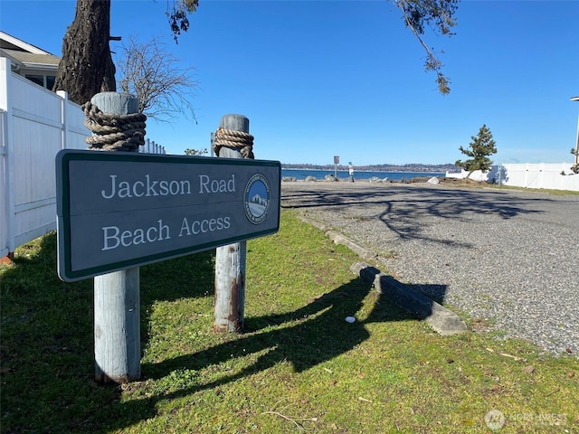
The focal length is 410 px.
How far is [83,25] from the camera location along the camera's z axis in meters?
9.23

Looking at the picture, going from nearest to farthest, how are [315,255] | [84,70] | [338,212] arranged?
1. [315,255]
2. [84,70]
3. [338,212]

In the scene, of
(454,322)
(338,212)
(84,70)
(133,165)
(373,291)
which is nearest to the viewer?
(133,165)

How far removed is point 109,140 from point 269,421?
75.9 inches

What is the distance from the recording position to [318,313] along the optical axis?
4281 mm

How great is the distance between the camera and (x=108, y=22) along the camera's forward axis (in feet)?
31.7

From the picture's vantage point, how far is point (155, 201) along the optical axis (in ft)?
7.73

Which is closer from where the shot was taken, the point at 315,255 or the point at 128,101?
the point at 128,101

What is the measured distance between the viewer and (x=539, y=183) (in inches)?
1318

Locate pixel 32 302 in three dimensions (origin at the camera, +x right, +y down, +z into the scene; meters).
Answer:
(-2.48, 0.82, 3.96)

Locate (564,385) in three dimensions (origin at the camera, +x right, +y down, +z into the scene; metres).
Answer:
(1.88, 1.15, 2.81)

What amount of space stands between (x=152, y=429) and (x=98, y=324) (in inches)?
30.3

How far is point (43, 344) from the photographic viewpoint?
3184mm

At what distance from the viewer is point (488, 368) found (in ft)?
10.0

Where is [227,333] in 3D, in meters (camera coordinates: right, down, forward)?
(-0.55, 1.03, 3.66)

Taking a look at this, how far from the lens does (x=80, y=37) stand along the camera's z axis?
9.24m

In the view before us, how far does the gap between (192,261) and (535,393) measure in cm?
450

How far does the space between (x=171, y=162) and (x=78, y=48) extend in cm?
865

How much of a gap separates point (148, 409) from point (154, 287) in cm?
234

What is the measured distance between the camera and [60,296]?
13.6 feet

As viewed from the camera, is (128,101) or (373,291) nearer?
(128,101)

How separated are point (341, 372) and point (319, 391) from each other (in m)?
0.30

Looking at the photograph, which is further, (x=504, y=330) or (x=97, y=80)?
(x=97, y=80)
